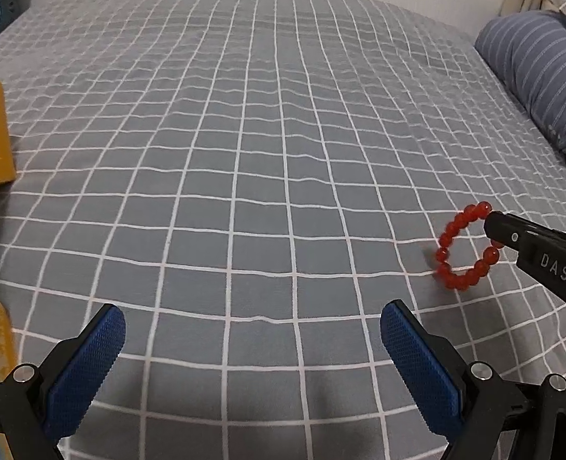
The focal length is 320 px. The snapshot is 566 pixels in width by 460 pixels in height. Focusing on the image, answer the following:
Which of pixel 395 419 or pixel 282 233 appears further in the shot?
pixel 282 233

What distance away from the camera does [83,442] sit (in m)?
0.131

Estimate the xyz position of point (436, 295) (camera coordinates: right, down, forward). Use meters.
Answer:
(0.132, 0.056, 0.246)

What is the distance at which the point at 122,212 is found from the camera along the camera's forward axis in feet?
0.821

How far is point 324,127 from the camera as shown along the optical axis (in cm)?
38.9

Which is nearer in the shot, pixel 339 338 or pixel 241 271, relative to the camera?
pixel 339 338

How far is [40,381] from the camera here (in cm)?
5.8

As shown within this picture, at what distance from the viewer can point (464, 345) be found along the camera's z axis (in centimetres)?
21.7

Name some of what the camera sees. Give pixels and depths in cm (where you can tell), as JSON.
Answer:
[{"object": "red bead bracelet", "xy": [456, 251]}, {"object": "grey checked bedspread", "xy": [234, 150], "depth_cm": 32.8}, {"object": "blue striped pillow", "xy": [560, 108]}]

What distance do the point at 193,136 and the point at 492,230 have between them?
306 mm

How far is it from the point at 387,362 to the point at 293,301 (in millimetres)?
82

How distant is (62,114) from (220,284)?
346 mm

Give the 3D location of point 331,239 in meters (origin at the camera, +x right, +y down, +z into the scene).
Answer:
(0.041, 0.008, 0.269)

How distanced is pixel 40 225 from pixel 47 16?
802 mm

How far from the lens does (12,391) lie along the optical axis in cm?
4.9

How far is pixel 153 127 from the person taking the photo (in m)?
0.339

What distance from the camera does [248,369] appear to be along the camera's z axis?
0.616 ft
